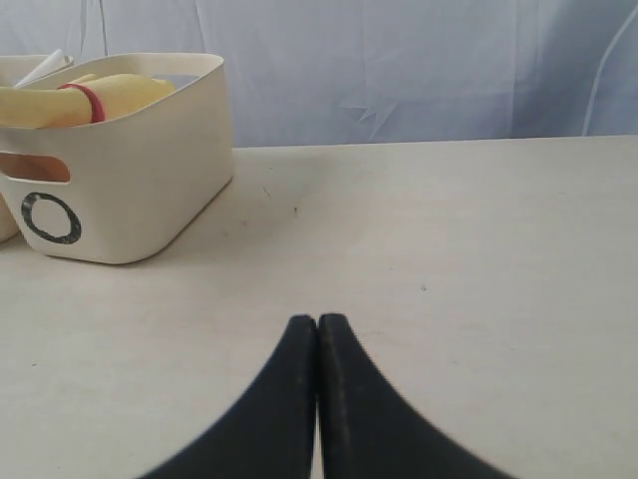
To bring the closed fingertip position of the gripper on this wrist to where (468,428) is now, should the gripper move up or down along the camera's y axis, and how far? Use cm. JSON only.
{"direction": "down", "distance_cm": 9.6}

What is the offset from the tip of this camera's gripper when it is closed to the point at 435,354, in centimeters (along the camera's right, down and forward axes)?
(8.5, 6.5, 23.3)

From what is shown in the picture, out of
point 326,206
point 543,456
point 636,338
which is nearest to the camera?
point 543,456

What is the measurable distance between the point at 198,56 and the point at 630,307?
19.99 inches

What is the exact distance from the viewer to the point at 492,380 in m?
0.331

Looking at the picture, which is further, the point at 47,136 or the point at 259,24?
the point at 259,24

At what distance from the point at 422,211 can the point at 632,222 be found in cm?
19.9

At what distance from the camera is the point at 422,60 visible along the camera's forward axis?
73.6 cm

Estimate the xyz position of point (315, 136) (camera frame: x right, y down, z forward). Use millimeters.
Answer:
(-3, -138, 821)

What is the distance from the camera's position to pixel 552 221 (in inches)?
19.40

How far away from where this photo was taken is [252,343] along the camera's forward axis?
37.3 centimetres

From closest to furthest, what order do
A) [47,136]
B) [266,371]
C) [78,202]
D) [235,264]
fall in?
1. [266,371]
2. [47,136]
3. [78,202]
4. [235,264]

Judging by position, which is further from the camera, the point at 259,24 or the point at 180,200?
the point at 259,24

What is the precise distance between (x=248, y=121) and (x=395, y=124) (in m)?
0.242

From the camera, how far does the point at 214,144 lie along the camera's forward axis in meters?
0.551

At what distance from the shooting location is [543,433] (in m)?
0.295

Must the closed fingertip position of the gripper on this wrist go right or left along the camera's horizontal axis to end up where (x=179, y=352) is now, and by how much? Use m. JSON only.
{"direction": "left", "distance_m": 0.103}

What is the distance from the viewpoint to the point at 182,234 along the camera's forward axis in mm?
513

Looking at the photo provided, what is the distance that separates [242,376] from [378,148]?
415 millimetres

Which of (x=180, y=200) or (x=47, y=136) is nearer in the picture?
(x=47, y=136)

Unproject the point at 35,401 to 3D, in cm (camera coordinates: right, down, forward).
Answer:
(-19.1, 12.4, 33.6)

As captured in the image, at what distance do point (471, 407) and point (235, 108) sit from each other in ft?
2.062

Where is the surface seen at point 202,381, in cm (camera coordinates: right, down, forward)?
(-8.0, 11.4, 34.5)

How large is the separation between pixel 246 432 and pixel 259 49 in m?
0.747

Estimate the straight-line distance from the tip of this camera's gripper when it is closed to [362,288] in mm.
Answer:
304

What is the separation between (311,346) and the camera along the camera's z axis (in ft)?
0.322

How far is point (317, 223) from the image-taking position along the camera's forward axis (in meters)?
0.519
